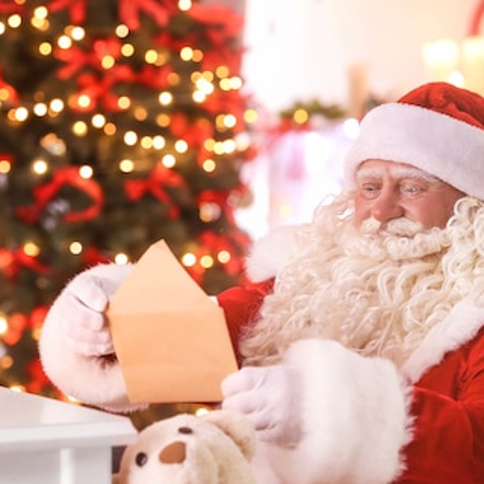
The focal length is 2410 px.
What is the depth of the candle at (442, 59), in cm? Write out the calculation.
Edges: (442, 39), (442, 81)
Actual size ≈ 14.0 cm
Size in pixels = 81 - 39 = 42 px
Depth = focal length × actual size / size in pixels = 2410 × 14.0 / 42 = 803.3 cm
